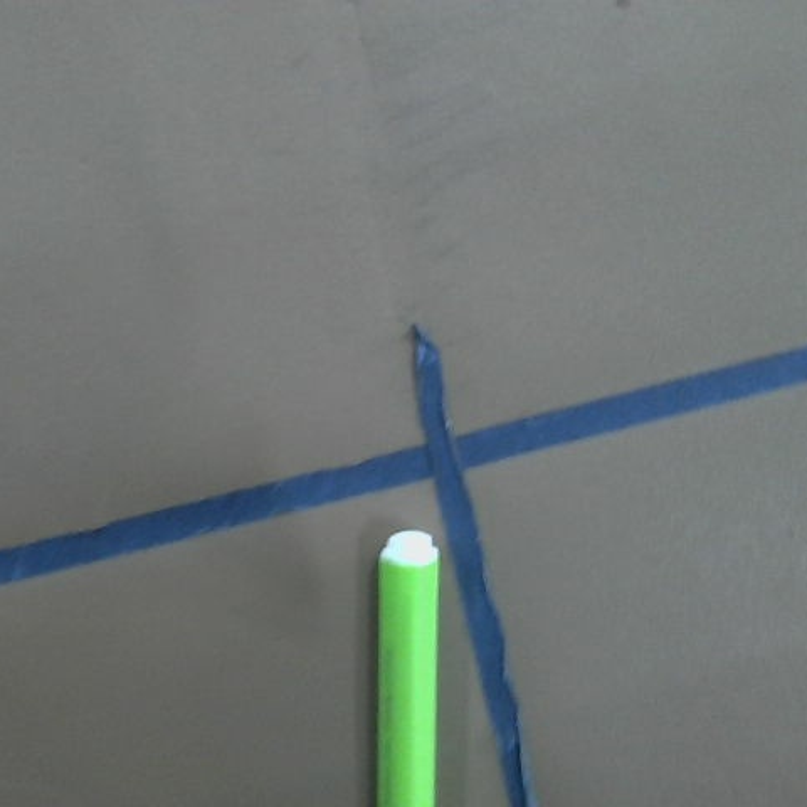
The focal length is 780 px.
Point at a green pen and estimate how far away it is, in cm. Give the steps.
Position in the image: (411, 555)
Edges: (379, 668), (436, 669)
Size in pixels = √((436 - 379)² + (669 - 668)²) = 57 px
Physical size ≈ 1.6 cm
Distance = focal length · physical size / size in pixels = 780 · 1.6 / 57 = 21.9 cm
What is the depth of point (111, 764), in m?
0.23
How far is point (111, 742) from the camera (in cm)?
22.6
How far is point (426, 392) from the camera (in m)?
0.22
